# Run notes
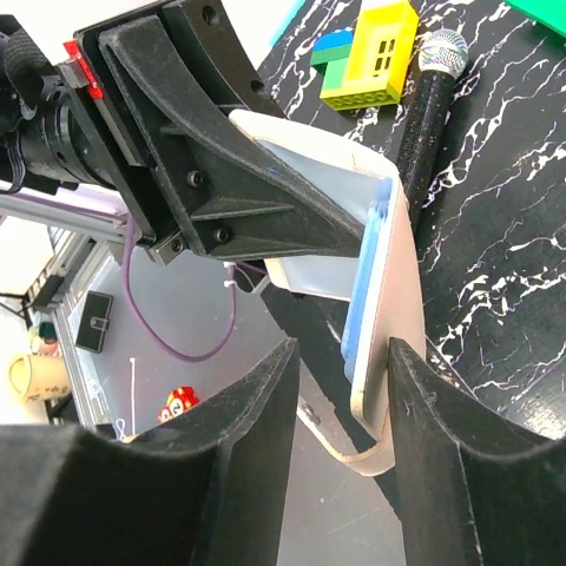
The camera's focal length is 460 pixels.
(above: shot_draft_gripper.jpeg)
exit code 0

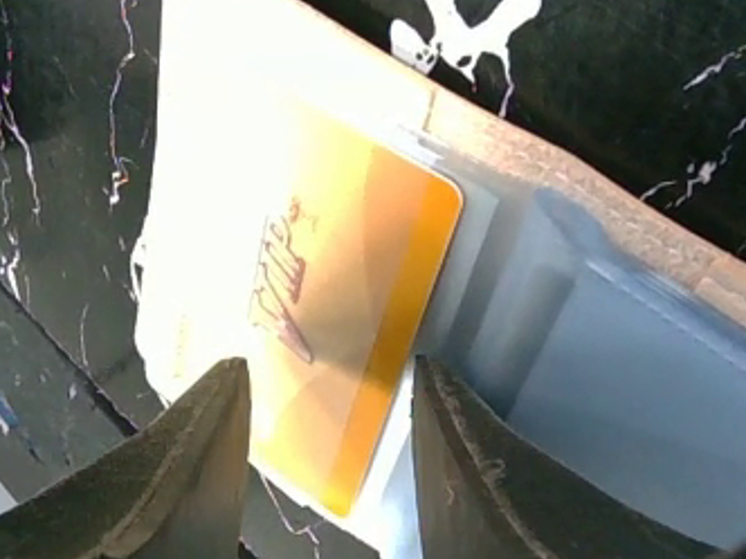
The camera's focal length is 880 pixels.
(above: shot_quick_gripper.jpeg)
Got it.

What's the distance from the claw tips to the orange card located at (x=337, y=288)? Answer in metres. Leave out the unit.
0.016
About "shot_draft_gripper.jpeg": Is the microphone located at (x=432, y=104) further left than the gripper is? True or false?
False.
